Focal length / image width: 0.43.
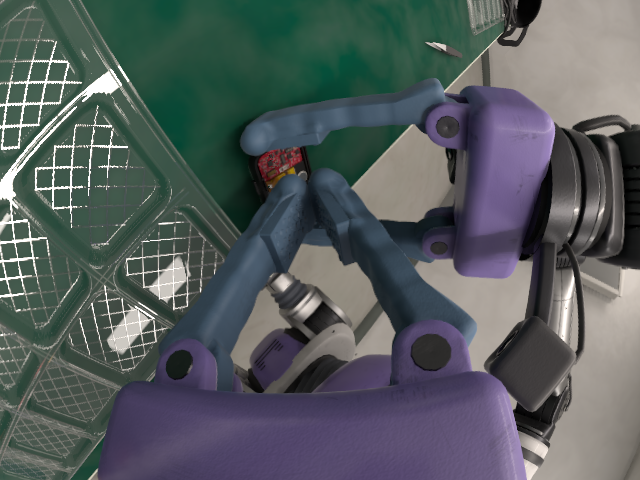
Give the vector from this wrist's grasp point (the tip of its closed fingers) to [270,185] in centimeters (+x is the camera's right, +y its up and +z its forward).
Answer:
(-2.3, 0.7, 1.1)

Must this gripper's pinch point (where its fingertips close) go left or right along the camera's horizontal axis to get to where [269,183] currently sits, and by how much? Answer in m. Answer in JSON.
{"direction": "left", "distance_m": 0.023}

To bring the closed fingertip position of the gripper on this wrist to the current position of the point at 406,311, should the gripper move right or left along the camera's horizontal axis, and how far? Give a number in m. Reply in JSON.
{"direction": "right", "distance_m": 0.026}

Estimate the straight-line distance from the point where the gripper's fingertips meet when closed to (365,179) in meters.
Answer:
1.441

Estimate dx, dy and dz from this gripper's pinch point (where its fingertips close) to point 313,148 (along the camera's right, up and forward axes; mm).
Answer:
(0, 38, 41)

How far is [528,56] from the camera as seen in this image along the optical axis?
1.863 metres

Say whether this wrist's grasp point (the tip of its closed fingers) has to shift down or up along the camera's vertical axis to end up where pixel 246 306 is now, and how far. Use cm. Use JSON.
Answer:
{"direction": "down", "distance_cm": 4.6}

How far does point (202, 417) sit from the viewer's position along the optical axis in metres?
0.040

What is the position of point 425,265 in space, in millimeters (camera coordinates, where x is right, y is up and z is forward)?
(952, -230, 2341)

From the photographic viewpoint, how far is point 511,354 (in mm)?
64

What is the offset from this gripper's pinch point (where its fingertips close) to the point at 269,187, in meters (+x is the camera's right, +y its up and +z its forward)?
(-0.024, 0.006, 0.012)

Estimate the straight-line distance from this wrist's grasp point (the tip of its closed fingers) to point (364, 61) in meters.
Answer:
0.125

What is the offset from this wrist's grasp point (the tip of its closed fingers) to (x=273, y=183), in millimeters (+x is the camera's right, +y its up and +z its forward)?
(-22, 9, 13)

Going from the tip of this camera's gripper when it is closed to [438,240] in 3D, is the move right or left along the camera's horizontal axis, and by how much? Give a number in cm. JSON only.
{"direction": "right", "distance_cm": 6.3}

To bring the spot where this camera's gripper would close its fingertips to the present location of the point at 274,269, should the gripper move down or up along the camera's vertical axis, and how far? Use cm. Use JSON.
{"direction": "down", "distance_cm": 3.4}

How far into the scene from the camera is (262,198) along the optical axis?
0.152m

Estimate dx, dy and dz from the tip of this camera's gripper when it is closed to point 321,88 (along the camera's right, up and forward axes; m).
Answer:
(0.005, 0.076, 0.025)
